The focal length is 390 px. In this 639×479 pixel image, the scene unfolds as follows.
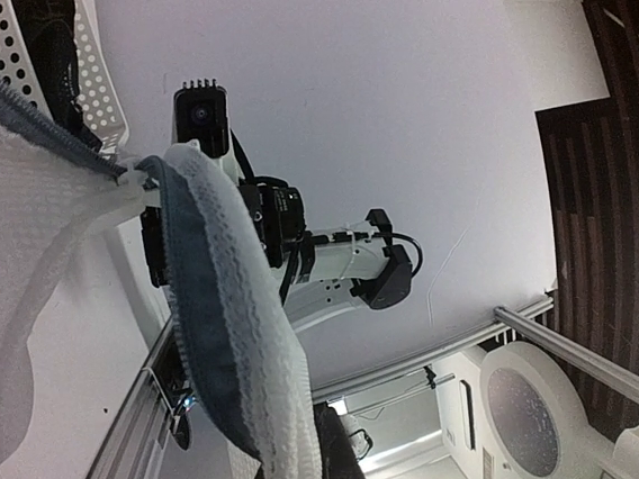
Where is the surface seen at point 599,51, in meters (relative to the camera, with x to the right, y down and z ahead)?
(1.442, -0.948, 1.437)

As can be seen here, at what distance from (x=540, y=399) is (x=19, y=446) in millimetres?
3291

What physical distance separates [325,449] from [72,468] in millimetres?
324

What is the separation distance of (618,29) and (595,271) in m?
1.429

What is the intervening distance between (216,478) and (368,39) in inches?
36.45

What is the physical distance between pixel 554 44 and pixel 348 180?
1.427 meters

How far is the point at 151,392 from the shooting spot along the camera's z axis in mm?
469

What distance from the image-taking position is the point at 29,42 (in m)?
0.221

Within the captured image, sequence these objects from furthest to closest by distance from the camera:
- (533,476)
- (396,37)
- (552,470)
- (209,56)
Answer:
(533,476) > (552,470) > (396,37) > (209,56)

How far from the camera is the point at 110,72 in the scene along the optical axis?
666 mm

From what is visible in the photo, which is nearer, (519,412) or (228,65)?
(228,65)

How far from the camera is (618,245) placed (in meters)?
1.715

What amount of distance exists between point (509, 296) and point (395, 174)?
45.0cm

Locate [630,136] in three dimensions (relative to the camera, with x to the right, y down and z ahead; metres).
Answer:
(1.565, -0.498, 1.438)

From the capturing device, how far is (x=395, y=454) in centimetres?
442.8

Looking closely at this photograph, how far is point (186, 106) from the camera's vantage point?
0.237 metres

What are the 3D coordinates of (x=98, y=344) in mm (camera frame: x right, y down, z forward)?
(-259, 126, 389)

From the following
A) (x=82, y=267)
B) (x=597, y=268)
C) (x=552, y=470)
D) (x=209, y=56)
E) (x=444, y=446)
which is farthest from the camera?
(x=444, y=446)

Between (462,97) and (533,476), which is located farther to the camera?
(533,476)

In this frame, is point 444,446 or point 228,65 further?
point 444,446

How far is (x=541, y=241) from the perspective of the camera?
90.5 cm

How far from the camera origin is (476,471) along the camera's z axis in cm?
398.2

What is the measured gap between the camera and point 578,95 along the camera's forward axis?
57.33 inches
